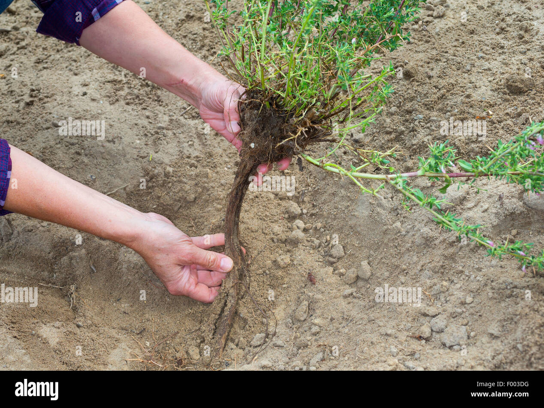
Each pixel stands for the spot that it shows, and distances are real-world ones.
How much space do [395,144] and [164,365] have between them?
72.1 inches

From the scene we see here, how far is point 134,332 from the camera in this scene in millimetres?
2298

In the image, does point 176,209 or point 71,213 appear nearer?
point 71,213

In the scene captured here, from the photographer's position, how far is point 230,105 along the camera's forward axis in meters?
2.17

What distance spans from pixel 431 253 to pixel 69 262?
2064 millimetres

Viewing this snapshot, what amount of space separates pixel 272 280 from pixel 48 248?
1397 millimetres

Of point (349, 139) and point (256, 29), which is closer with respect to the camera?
point (256, 29)

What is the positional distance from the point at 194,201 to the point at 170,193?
0.58 feet

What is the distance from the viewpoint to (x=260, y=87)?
74.0 inches

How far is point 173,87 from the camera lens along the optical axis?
2.57m

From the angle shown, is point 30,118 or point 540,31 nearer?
point 540,31

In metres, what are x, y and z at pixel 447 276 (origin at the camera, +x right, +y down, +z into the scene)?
(0.83, 0.34, 1.96)

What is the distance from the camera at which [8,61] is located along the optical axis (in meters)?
3.42

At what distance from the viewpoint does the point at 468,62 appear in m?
2.57

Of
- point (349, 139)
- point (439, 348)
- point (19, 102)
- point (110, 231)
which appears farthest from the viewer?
point (19, 102)

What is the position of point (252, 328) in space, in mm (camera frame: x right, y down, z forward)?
(-108, 679, 2261)

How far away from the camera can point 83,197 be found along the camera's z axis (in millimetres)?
2087

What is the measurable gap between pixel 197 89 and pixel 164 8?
157 cm

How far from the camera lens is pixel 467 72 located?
253 centimetres

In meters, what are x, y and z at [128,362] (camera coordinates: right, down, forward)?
(-0.74, 0.82, 2.14)

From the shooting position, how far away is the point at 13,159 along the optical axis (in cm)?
198

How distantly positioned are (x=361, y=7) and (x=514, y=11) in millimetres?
1007

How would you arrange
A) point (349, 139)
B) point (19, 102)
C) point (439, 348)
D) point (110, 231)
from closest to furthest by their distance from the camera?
point (439, 348), point (110, 231), point (349, 139), point (19, 102)
